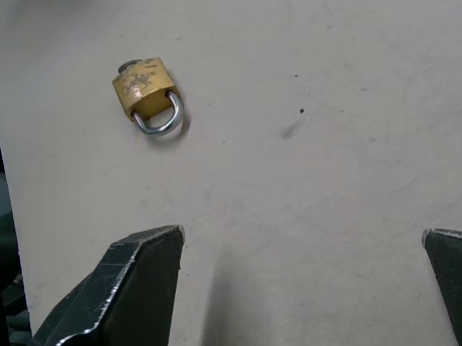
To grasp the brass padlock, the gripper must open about 2.2 centimeters.
